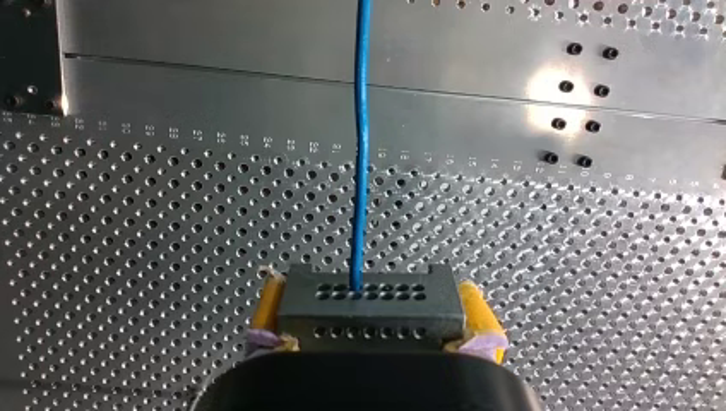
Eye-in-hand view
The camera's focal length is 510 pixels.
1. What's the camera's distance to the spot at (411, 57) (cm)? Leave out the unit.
42.4
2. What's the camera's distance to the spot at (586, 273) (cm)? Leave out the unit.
48.5
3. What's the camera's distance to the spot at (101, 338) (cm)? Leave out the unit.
50.2
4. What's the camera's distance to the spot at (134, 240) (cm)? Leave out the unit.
47.2
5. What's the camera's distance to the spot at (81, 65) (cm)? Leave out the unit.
42.5
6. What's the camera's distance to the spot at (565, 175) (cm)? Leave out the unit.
45.6
